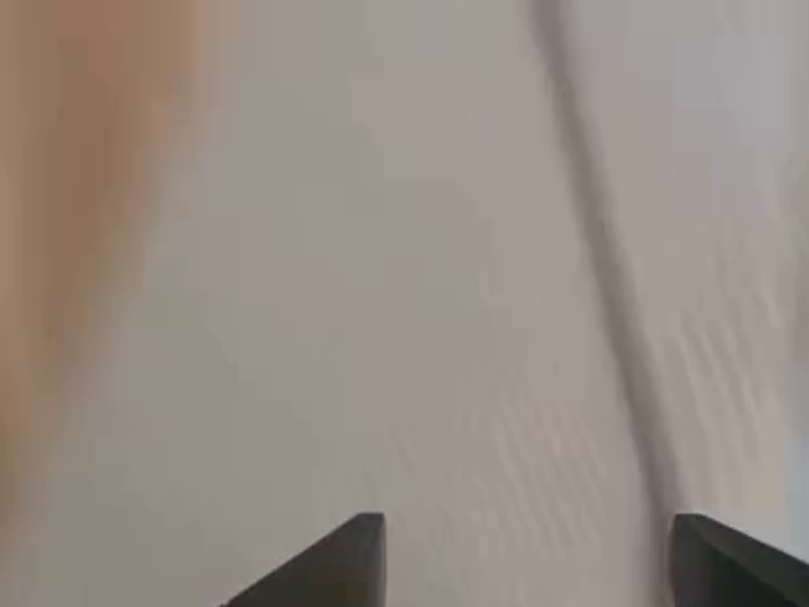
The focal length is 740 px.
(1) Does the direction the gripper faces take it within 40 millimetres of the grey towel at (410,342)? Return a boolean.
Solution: True
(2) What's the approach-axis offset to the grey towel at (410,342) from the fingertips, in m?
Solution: Depth-wise, along the approach, the grey towel at (410,342) lies in front of the fingers by 0.075 metres.
